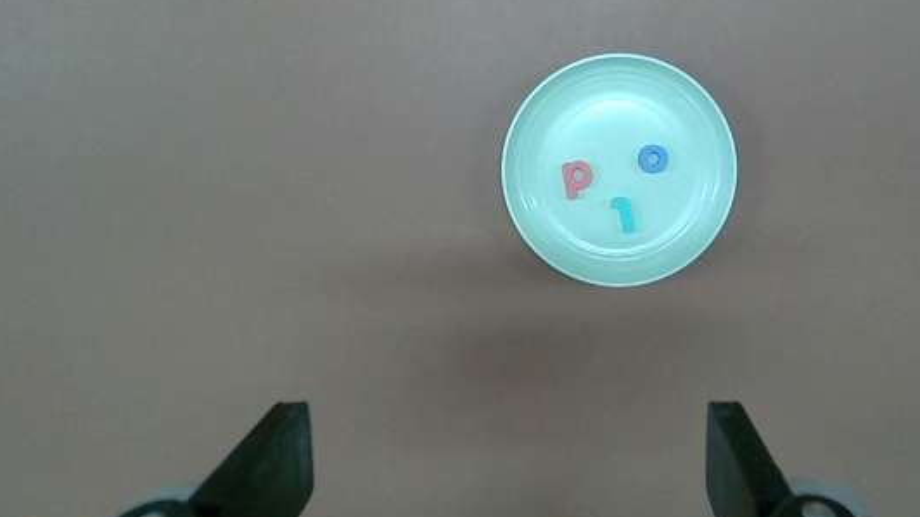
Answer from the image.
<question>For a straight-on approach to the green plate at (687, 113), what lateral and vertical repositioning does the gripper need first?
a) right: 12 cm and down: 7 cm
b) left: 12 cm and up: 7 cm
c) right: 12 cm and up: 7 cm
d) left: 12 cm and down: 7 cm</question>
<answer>c</answer>
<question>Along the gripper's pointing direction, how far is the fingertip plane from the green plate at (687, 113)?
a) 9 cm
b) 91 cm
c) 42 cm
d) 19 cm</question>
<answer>c</answer>
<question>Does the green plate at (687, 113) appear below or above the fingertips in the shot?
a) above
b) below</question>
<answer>a</answer>
